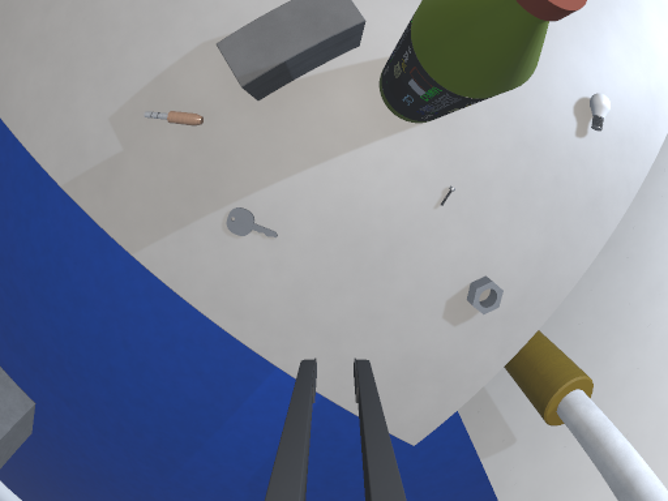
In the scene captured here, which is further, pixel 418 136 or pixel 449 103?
pixel 418 136

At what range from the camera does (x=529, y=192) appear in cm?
29.9

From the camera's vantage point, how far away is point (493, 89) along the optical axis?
0.452 feet

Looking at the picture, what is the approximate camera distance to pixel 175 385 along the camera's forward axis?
3.665 feet

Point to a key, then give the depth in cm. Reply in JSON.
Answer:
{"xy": [245, 223], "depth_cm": 30.4}

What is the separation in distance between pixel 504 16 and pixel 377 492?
0.162 metres

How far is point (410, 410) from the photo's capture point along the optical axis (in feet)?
1.198

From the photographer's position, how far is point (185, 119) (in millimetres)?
269

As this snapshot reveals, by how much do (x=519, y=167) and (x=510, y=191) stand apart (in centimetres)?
2.6

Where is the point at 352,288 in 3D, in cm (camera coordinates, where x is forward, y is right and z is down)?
(32.4, 1.8, 3.8)

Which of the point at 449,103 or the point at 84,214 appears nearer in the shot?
the point at 449,103

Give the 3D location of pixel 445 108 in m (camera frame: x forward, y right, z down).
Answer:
(0.201, 0.075, -0.095)

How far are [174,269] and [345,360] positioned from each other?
8.05 inches

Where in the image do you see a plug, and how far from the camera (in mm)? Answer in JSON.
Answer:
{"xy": [178, 118], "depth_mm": 269}

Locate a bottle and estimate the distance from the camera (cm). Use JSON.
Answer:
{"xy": [466, 54], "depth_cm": 12.3}

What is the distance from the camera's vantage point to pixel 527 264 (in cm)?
31.9

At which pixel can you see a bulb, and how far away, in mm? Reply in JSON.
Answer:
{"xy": [599, 110], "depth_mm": 256}

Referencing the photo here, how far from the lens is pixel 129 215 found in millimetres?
303

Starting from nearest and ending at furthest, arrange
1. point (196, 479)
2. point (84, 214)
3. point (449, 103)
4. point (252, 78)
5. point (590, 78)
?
point (449, 103) → point (252, 78) → point (590, 78) → point (84, 214) → point (196, 479)

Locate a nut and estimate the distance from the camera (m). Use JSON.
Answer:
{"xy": [489, 300], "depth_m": 0.321}

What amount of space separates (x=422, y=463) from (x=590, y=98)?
147.7 cm

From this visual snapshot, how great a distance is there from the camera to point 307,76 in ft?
0.894

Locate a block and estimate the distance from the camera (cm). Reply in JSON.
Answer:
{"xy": [291, 43], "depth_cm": 21.1}
